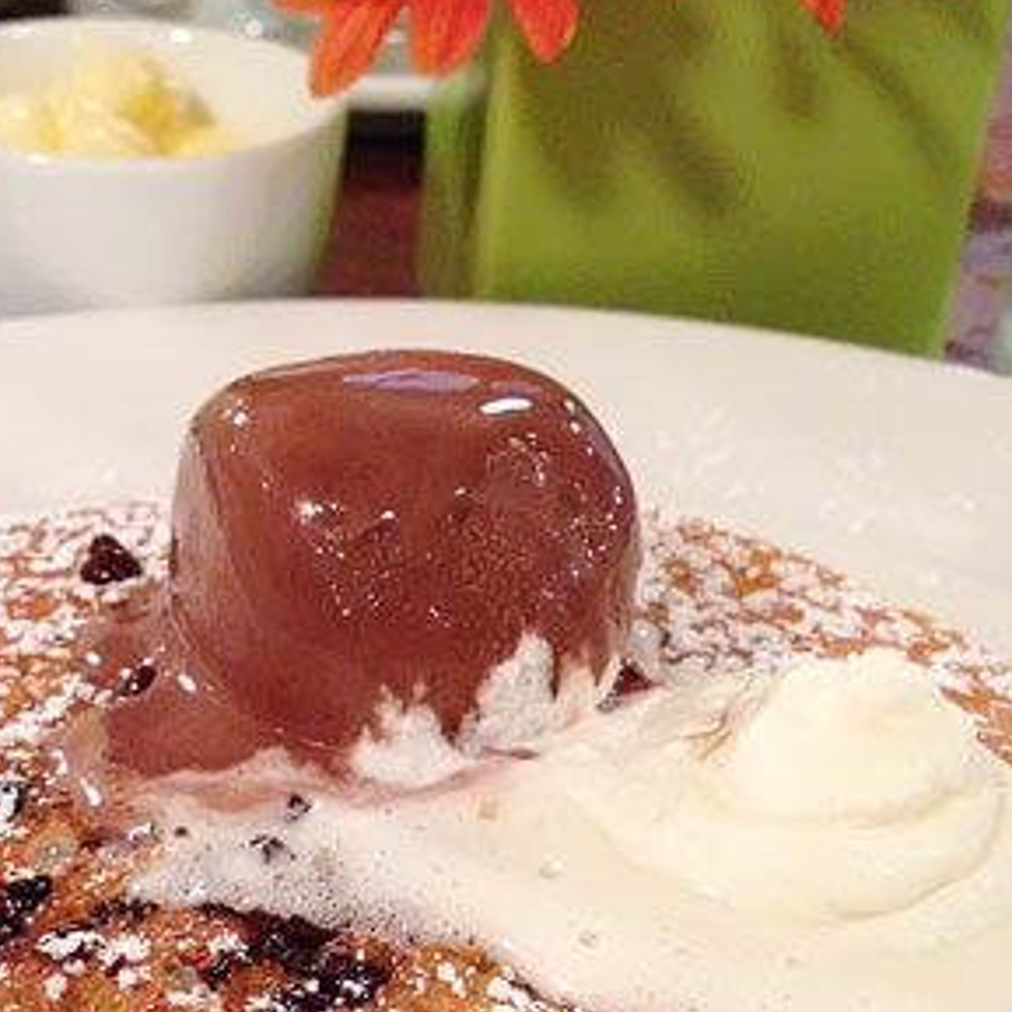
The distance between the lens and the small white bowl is 46.6 cm.
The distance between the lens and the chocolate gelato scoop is 34.7 cm.
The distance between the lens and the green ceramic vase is 46.7 cm.
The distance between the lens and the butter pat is 48.3 cm.
